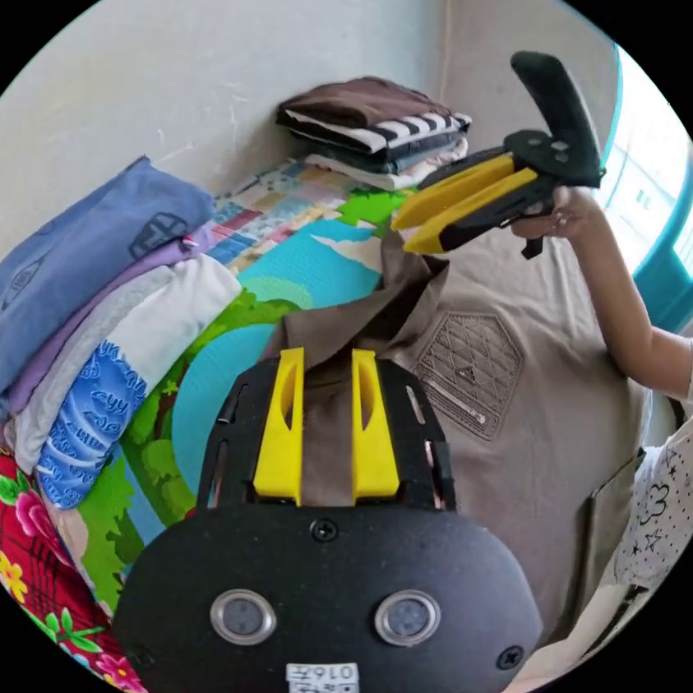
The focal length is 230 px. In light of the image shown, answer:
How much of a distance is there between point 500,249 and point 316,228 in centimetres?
30.6

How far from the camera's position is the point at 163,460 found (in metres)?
0.172

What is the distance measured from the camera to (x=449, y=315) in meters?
0.252

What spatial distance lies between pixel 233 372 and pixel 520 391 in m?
0.307

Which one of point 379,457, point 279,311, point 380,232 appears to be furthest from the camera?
point 380,232

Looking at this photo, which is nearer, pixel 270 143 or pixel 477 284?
pixel 477 284

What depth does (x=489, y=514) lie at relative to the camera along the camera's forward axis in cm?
15.2

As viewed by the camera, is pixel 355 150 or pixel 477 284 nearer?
pixel 477 284

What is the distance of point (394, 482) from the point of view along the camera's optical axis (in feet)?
0.202

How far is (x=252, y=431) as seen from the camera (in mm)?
74

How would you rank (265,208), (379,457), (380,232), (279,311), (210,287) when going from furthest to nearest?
(265,208), (380,232), (279,311), (210,287), (379,457)

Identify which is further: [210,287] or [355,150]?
[355,150]

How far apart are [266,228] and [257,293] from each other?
164mm

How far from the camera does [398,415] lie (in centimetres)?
8.3

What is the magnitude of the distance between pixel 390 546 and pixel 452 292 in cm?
28.2

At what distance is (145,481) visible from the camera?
0.158m

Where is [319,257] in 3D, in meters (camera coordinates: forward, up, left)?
(0.306, 0.123, 0.037)

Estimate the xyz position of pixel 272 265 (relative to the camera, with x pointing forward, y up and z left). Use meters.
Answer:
(0.300, 0.113, 0.102)

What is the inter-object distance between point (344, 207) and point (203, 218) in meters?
0.264

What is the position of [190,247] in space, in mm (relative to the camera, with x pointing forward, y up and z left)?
(211, 114, 175)

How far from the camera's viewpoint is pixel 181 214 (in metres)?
0.168

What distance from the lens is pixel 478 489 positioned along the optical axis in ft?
0.539

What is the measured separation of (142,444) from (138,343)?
0.114 meters
